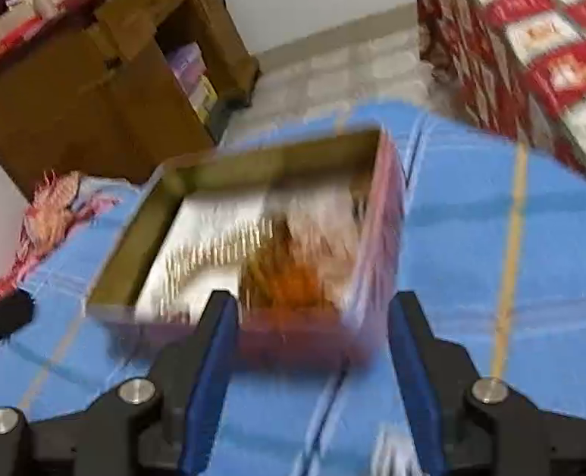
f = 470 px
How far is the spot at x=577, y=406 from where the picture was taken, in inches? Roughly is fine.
The depth is 6 inches.
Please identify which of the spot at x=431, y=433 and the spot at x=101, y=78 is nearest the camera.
It looks like the spot at x=431, y=433 is nearer.
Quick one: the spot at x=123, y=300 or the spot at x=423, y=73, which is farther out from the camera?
That would be the spot at x=423, y=73.
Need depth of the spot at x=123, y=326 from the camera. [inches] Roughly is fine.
11 inches or so.
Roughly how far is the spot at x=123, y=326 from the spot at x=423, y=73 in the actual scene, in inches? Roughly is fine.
64 inches
